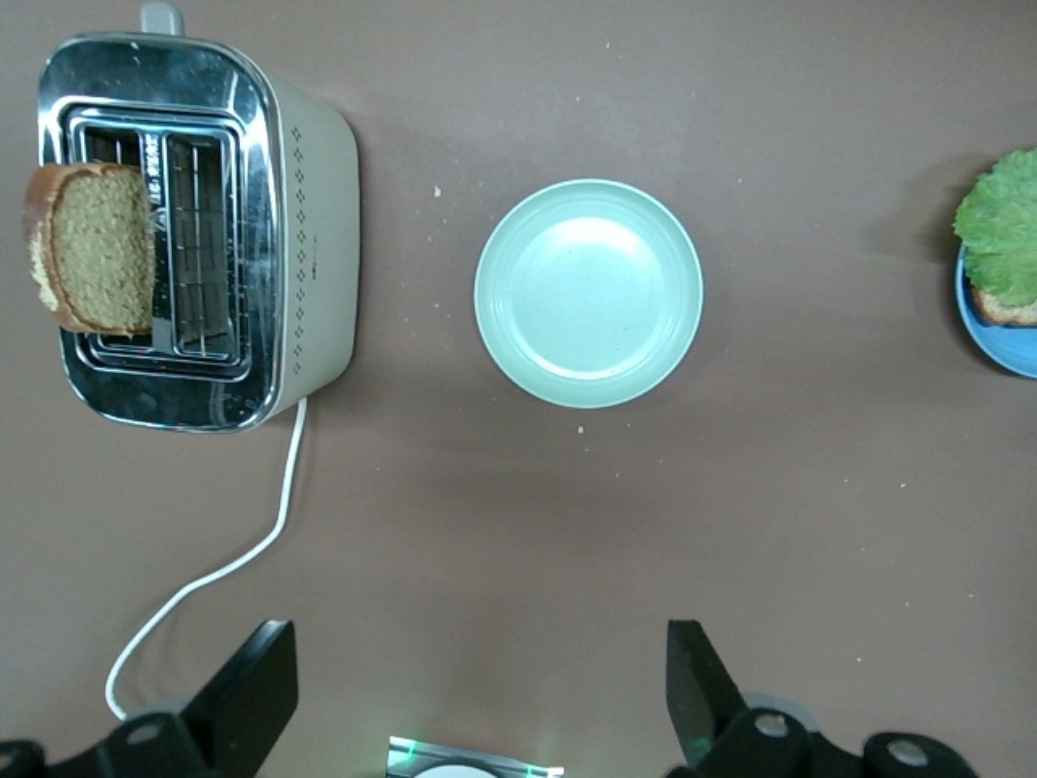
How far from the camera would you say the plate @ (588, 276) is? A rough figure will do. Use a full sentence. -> From the lens, the plate @ (588, 276) is about 56 cm away.
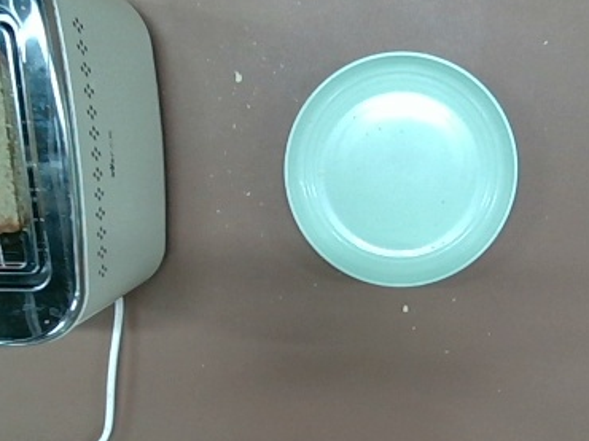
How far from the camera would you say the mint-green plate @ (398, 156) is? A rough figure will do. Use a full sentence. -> From the lens, the mint-green plate @ (398, 156) is about 54 cm away.
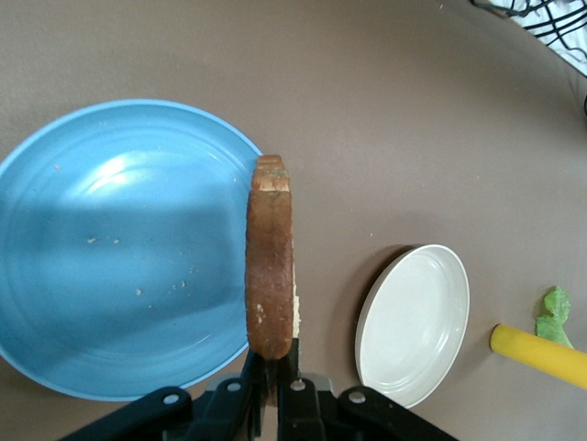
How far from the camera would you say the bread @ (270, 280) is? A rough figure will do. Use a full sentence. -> From the lens, the bread @ (270, 280) is about 13 cm away.
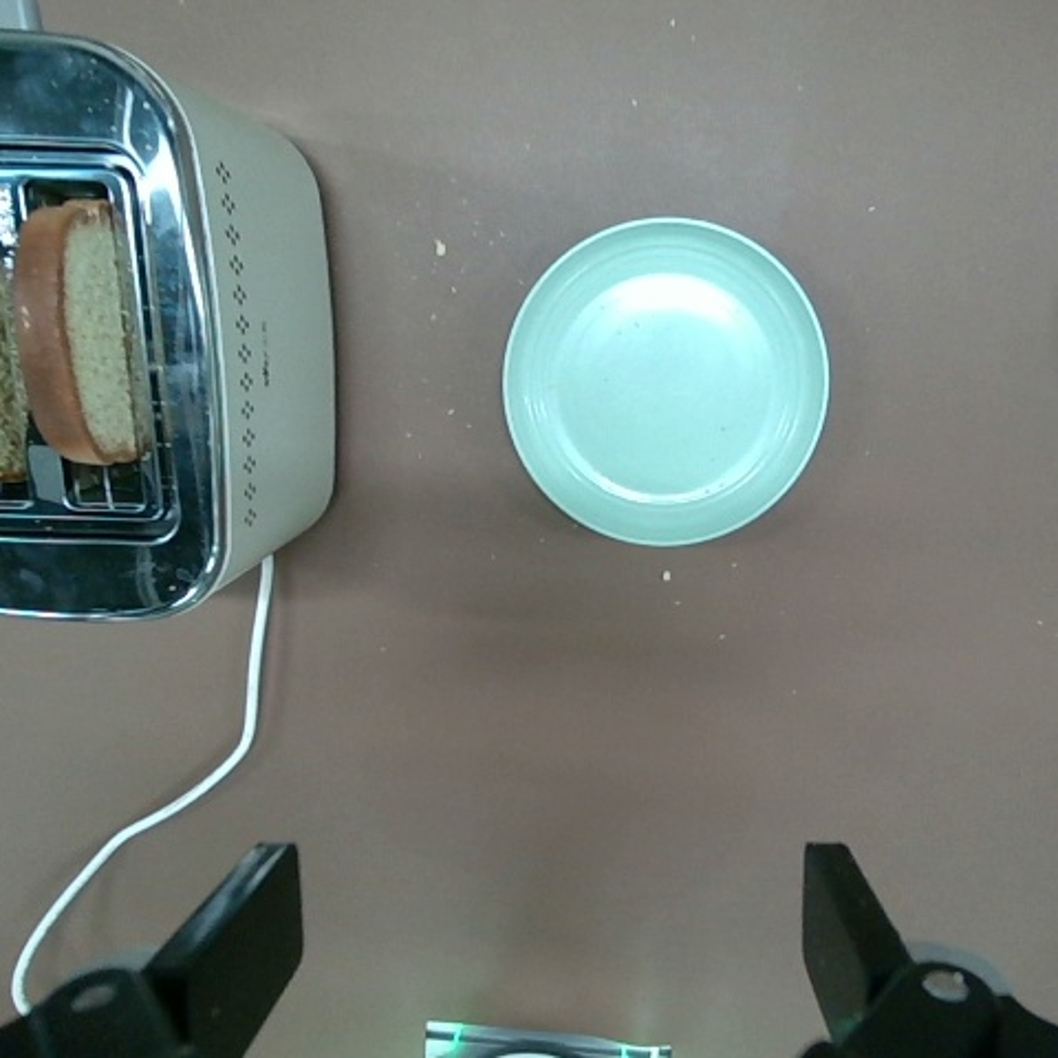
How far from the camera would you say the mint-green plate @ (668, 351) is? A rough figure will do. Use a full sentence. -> From the lens, the mint-green plate @ (668, 351) is about 54 cm away.
